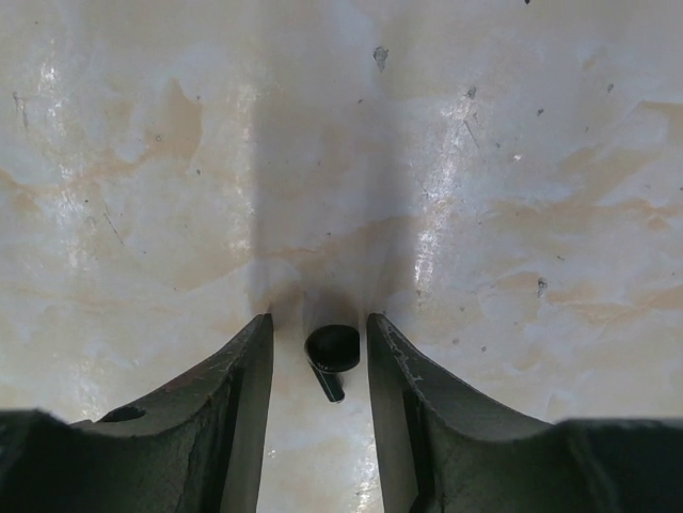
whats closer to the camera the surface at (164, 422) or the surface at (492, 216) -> surface at (164, 422)
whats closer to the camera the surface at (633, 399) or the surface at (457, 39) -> surface at (457, 39)
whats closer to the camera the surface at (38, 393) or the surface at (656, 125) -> surface at (656, 125)
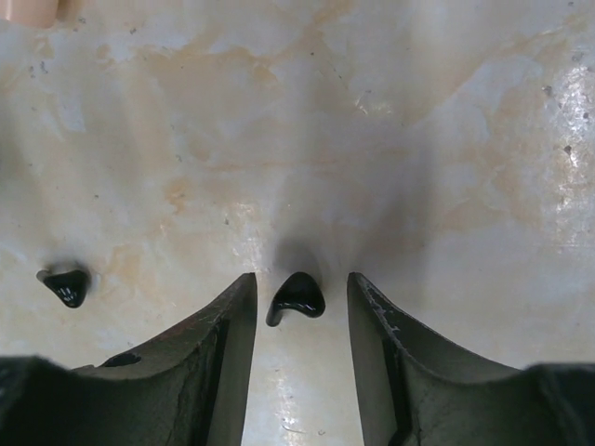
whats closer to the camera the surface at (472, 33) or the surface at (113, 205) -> surface at (472, 33)
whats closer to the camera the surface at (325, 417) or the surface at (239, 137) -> surface at (239, 137)
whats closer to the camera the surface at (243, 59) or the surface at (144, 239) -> surface at (243, 59)
